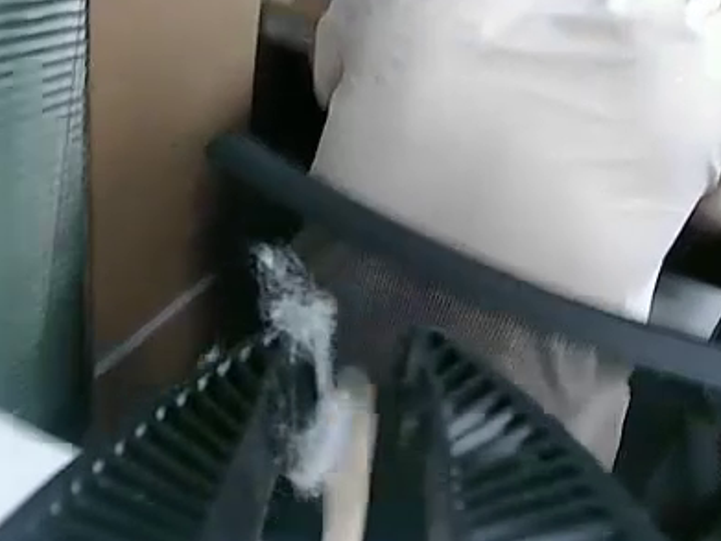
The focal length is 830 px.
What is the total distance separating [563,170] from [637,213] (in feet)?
0.245

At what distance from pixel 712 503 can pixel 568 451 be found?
613mm

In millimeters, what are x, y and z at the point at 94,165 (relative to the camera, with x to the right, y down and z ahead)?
(-328, -130, 1017)

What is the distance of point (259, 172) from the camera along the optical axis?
53.8 centimetres

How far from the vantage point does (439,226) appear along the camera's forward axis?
2.378 feet

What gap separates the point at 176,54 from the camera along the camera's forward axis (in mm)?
1074

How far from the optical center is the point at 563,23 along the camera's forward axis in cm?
68.3

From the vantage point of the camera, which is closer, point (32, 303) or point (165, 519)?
point (165, 519)

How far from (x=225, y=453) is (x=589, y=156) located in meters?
0.636

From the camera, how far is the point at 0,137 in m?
0.913

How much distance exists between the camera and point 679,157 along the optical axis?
0.690 m

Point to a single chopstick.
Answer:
(342, 521)

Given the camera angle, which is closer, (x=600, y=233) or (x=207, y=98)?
(x=600, y=233)

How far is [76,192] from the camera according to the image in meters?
1.048

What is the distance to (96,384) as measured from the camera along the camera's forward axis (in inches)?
46.41

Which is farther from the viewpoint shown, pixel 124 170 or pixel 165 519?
pixel 124 170

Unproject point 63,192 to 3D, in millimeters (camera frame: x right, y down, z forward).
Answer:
(-369, -96, 1027)

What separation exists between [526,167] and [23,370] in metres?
0.724
